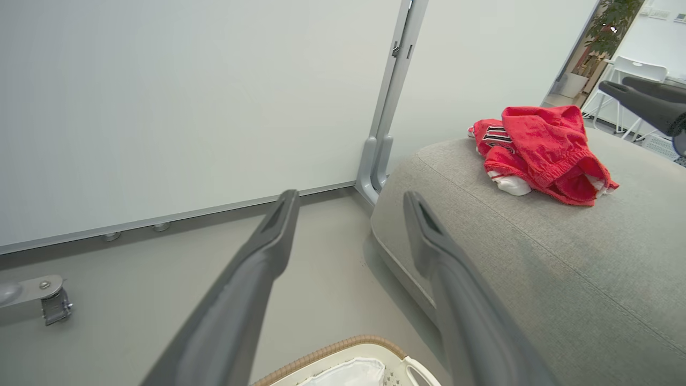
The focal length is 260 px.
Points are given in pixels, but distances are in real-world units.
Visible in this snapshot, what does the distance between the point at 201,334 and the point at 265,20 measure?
605 millimetres

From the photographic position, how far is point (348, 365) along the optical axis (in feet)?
1.255

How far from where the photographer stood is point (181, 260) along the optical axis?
0.623 m

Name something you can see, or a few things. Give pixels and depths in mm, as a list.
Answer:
- clothing (542, 152): 387 mm
- seat (536, 258): 368 mm

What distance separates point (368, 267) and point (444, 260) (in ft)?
2.123

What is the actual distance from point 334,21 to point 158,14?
341 mm

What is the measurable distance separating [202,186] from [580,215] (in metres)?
0.773

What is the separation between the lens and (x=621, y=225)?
0.381m

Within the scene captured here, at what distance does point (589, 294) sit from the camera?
1.055 ft

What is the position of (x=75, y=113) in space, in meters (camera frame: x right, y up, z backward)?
(-0.482, 0.161, -0.433)

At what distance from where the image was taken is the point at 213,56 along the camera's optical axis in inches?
19.48

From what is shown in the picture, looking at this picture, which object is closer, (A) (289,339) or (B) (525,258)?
(B) (525,258)

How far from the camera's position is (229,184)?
0.678 meters

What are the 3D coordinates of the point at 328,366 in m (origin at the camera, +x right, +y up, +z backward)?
(-0.024, -0.248, -0.388)

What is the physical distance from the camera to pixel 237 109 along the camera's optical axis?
0.577m

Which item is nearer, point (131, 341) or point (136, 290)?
point (131, 341)

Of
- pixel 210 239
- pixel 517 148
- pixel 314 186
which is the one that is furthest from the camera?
pixel 314 186

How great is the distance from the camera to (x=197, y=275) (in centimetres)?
60.0
